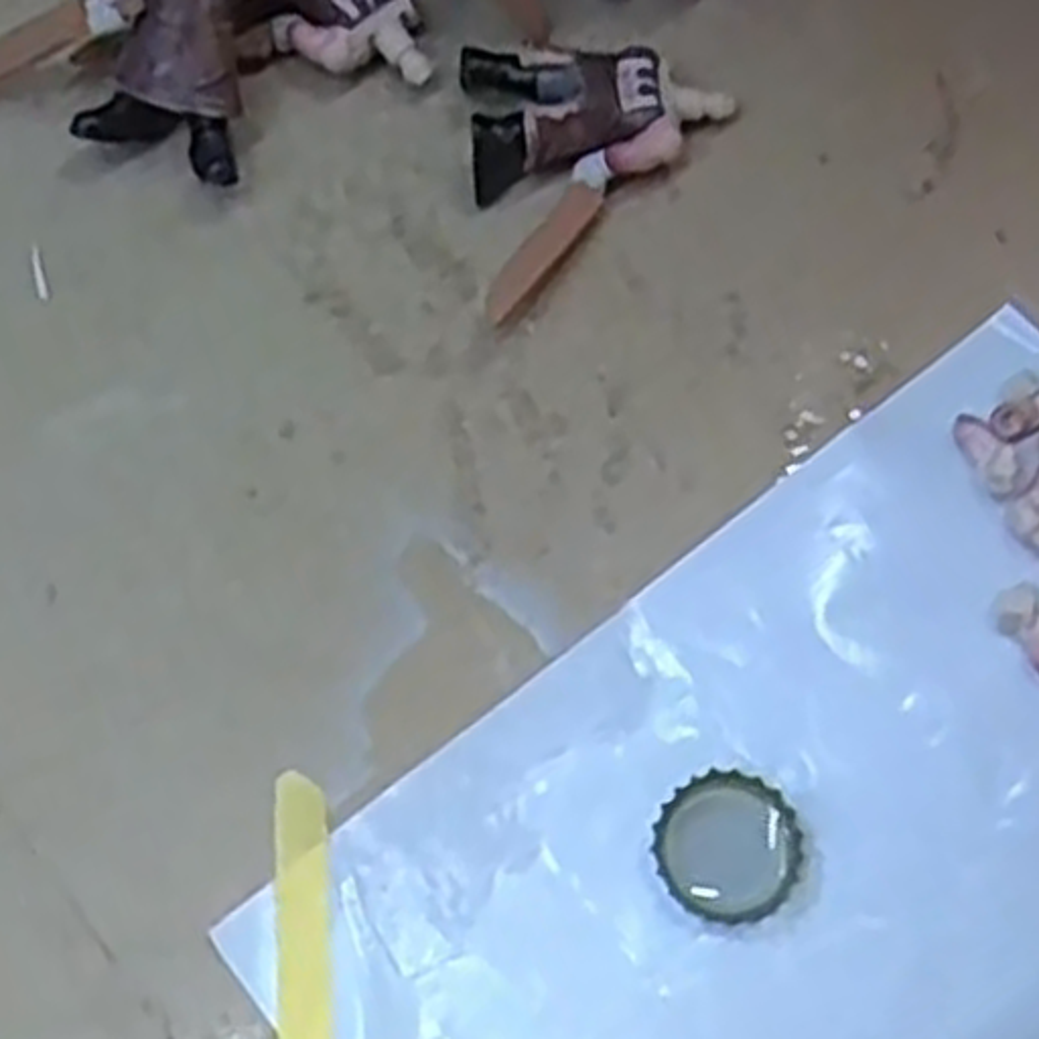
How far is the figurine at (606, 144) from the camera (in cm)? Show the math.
Edges: (495, 50), (495, 325)
Physical size ≈ 6.1 cm
Apparent size = 325 - 50 = 275 px
Focal length ≈ 1480 px
Depth = focal length · physical size / apparent size = 1480 · 6.1 / 275 = 32.8 cm
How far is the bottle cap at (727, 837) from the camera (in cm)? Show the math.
Edges: (730, 770), (730, 923)
Physical size ≈ 3.0 cm
Apparent size = 923 - 770 = 153 px
Depth = focal length · physical size / apparent size = 1480 · 3.0 / 153 = 29.0 cm
